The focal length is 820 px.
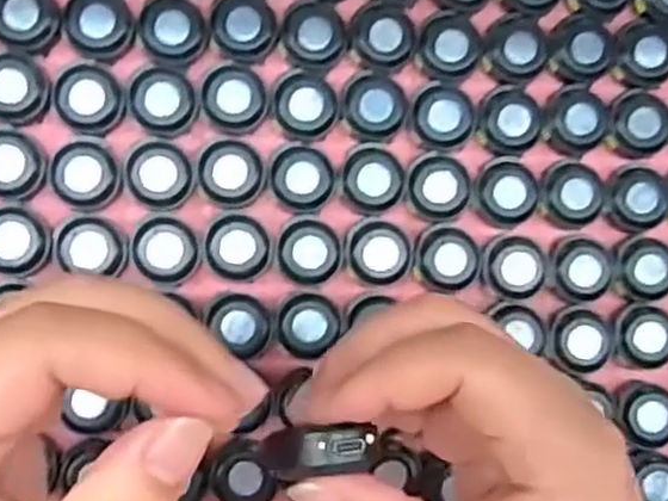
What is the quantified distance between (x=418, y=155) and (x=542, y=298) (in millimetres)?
87

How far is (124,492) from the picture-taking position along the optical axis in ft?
0.536

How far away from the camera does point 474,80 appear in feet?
1.238

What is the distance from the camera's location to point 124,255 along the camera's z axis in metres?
0.343

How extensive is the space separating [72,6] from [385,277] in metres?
0.175

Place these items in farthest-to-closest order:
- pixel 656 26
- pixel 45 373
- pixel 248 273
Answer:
1. pixel 656 26
2. pixel 248 273
3. pixel 45 373

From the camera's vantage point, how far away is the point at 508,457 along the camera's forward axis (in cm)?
20.1

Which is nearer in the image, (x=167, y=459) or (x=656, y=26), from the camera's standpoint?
(x=167, y=459)

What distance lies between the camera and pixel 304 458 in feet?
0.665

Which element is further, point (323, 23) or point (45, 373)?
point (323, 23)

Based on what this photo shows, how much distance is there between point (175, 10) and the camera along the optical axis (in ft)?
1.163

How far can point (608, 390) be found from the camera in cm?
37.0

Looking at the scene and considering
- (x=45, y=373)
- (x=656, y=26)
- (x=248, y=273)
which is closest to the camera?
(x=45, y=373)

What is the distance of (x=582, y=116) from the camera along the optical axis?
0.371m

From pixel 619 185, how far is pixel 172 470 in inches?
10.70

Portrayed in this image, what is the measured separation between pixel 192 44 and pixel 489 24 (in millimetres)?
133

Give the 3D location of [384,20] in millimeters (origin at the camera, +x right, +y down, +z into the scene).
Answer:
(22, -99, 363)

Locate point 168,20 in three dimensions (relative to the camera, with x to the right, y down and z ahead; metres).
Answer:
(-0.070, -0.097, 0.352)

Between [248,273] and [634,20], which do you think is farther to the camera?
[634,20]

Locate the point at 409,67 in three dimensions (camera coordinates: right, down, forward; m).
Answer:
(0.034, -0.081, 0.370)

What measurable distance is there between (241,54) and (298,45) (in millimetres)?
25

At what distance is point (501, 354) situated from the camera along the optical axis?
0.659ft

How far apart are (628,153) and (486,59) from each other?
78 mm
